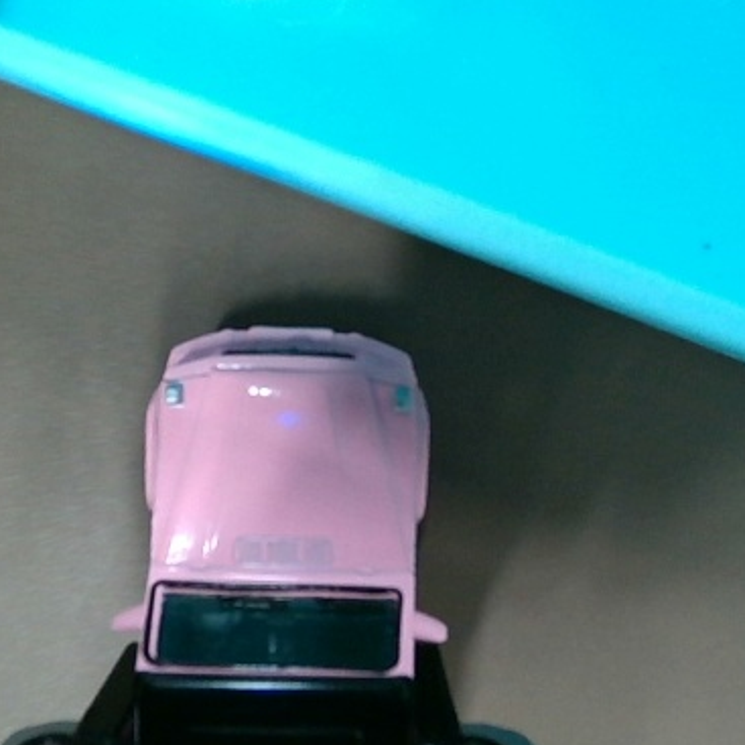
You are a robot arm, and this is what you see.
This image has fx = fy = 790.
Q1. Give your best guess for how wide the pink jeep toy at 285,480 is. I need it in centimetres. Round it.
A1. 5 cm

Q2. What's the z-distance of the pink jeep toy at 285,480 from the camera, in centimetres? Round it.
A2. 14 cm

